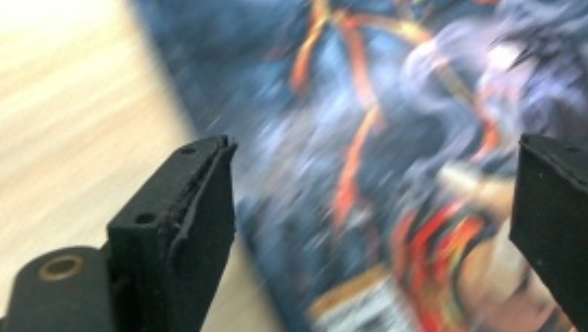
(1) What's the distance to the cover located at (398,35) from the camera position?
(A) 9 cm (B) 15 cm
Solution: B
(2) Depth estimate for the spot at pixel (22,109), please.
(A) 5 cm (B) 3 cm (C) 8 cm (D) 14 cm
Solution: D
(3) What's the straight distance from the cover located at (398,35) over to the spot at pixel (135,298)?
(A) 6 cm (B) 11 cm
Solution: B
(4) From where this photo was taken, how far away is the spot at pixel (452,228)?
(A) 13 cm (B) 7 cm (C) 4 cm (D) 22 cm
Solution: A
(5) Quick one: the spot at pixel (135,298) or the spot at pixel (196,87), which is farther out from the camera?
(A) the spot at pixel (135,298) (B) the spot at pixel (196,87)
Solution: B
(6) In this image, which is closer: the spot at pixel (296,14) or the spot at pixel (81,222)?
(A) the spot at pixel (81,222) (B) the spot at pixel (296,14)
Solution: A
